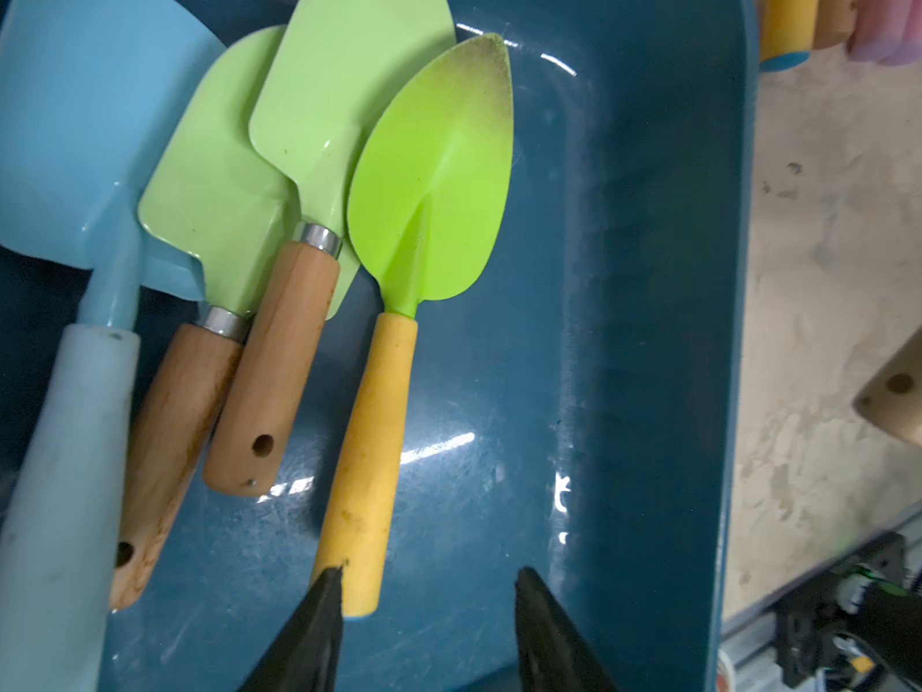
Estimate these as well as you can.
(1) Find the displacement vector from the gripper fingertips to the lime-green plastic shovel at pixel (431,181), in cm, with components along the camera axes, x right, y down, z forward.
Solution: [-0.2, -10.7, 5.7]
